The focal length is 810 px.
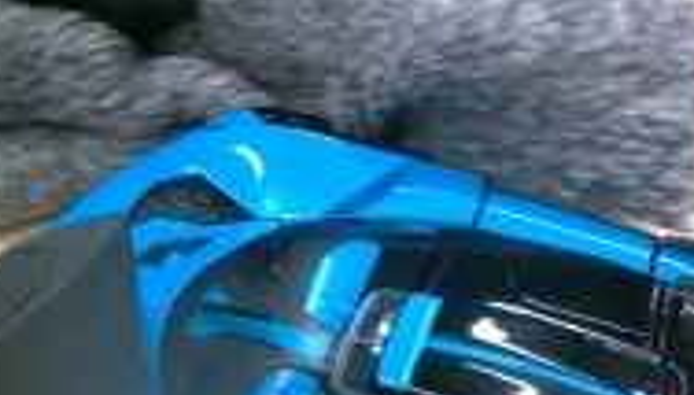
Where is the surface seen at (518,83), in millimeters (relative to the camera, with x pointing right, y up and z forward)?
(24, 16, 111)

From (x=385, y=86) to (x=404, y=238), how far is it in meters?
0.025

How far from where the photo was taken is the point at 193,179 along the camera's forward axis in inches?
4.21

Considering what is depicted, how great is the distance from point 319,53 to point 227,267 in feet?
0.118

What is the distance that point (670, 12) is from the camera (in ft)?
0.356

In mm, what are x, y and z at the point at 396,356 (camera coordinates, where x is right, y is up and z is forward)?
(6, -18, 92)

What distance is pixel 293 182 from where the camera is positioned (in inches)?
4.32

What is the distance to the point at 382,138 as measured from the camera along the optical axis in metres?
0.120

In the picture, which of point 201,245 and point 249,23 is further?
point 249,23

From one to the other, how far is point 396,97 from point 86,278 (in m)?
0.053

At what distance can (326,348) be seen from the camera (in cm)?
9.5

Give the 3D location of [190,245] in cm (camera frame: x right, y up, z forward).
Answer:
(-1.9, -0.6, 10.2)

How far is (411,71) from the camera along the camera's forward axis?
11.3 centimetres

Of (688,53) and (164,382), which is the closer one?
(164,382)

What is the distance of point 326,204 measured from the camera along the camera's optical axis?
0.108m

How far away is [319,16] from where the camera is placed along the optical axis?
118mm

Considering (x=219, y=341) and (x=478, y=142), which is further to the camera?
(x=478, y=142)

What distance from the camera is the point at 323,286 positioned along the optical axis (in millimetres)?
100

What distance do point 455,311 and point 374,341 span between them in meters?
0.010

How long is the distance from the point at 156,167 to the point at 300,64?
0.095ft

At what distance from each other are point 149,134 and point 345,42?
38mm
